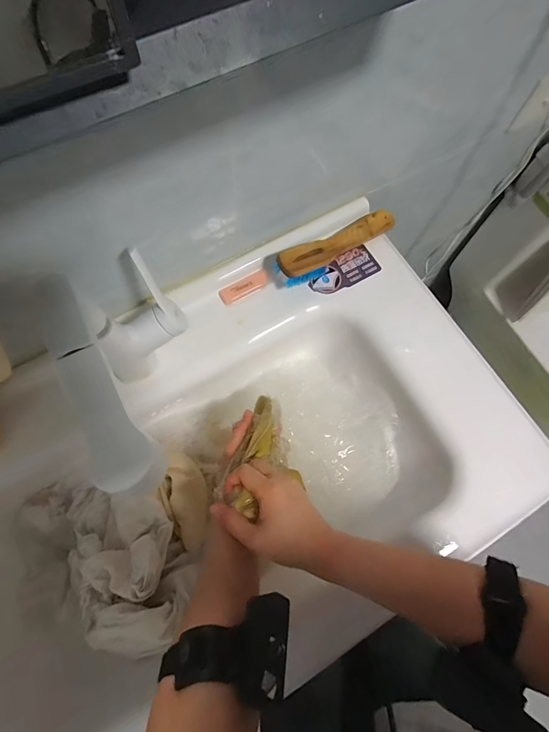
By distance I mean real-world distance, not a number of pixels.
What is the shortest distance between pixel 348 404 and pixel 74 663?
20.24 inches

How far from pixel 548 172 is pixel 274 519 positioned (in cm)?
90.5

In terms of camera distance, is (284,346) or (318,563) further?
(284,346)

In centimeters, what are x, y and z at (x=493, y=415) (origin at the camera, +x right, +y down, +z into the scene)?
(30.1, 6.8, 50.5)

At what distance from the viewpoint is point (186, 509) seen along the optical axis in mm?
480

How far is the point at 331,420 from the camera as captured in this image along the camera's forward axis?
1.894ft

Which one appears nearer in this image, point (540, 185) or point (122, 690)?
point (122, 690)

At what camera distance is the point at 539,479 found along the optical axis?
0.48 m

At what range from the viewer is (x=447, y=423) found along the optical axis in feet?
1.68

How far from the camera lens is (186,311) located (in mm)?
545

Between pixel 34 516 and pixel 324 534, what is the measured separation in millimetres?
424

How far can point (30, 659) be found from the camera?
1.521ft

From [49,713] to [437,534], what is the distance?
1.754 feet

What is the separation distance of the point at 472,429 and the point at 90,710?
621mm

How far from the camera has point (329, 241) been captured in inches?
21.29

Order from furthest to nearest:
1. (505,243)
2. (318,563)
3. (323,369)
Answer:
(505,243), (323,369), (318,563)

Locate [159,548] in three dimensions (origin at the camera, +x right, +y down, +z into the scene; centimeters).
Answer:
(-14.3, 22.7, 45.7)

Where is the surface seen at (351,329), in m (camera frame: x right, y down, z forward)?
(0.118, -0.055, 0.562)

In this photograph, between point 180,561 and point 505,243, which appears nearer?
point 180,561

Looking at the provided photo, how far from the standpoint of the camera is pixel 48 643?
48.0cm

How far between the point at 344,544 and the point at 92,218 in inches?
15.69

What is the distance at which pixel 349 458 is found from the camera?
551mm

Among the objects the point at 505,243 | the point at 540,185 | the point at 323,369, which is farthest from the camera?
the point at 505,243
